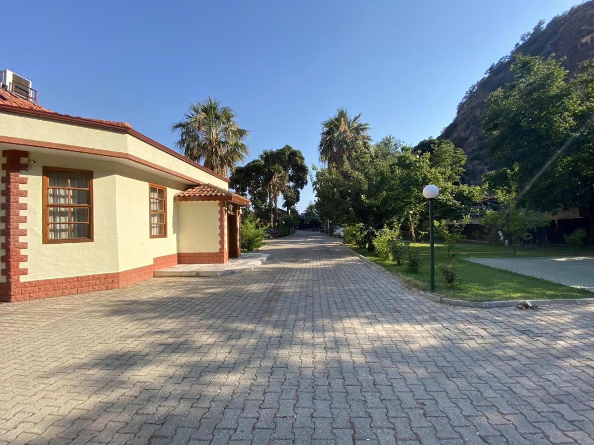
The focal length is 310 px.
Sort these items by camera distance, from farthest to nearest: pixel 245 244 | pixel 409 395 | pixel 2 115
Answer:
pixel 245 244, pixel 2 115, pixel 409 395

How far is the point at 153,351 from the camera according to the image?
418 cm

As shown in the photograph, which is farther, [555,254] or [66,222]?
[555,254]

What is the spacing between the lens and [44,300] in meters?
7.30

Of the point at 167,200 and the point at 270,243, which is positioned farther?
the point at 270,243

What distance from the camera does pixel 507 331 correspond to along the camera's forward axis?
478 cm

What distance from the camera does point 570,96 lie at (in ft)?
50.8

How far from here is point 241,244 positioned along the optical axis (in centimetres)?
1958

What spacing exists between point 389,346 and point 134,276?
792cm

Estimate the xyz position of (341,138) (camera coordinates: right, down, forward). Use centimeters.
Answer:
(415, -783, 2841)

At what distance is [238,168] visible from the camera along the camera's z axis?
39531mm

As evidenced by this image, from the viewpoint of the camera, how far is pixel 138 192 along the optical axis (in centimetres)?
951

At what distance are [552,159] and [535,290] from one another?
487 inches

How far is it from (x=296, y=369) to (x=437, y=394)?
151 centimetres

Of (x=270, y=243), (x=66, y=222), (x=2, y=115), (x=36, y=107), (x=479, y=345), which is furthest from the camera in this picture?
(x=270, y=243)

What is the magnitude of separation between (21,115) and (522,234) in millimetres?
20009

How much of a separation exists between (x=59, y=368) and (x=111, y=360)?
1.80 ft

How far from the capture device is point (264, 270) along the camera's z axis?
12.0m

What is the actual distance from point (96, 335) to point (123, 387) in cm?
212

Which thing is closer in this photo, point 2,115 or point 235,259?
point 2,115

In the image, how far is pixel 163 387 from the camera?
323cm

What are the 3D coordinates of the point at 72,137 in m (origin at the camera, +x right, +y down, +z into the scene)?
(-5.51, -2.10, 7.52)

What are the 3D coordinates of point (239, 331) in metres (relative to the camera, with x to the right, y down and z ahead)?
(-0.93, 1.77, 4.98)
